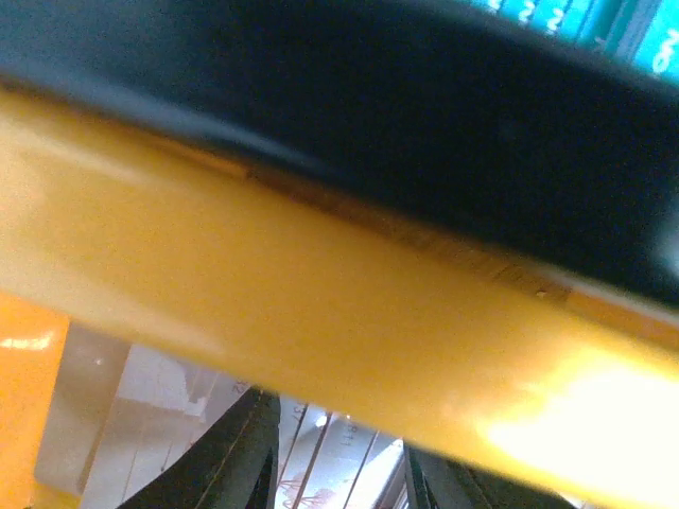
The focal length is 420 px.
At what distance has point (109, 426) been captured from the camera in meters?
0.112

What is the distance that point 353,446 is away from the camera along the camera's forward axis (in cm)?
11.0

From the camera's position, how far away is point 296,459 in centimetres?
10.9

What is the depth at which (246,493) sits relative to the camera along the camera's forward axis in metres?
0.072

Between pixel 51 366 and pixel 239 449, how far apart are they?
0.226ft

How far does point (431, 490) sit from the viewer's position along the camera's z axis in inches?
3.06

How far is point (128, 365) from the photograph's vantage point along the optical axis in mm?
107

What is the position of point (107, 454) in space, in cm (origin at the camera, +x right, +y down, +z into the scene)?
(-6.4, 5.4, 11.4)

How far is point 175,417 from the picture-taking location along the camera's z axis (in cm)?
11.2

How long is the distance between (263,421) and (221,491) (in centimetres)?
2.4

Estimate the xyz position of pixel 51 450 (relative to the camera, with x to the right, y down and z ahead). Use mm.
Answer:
(-78, 52, 113)

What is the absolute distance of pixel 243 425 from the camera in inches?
2.83

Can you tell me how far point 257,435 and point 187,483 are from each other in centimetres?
2.3

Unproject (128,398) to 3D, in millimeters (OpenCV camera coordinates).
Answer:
(-56, 37, 110)

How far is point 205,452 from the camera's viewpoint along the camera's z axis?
0.063m
